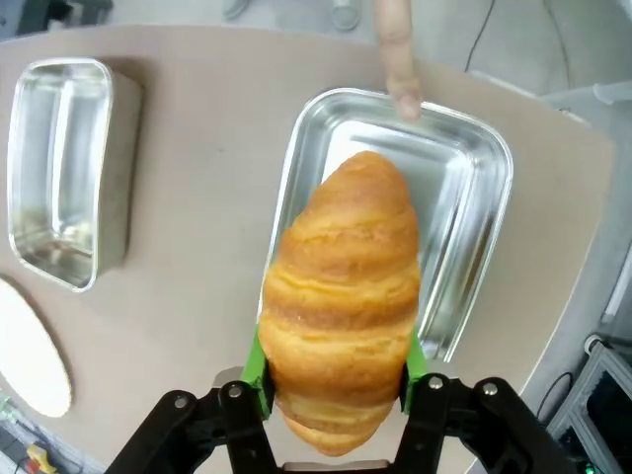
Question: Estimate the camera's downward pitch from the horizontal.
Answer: approx. 73 deg

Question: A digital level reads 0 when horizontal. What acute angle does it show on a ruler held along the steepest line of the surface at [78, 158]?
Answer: approx. 1 deg

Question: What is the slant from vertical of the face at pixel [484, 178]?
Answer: approx. 8 deg

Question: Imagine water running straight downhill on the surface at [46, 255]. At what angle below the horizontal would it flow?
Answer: approx. 82 deg

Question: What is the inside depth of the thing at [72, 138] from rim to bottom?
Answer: approx. 2 in

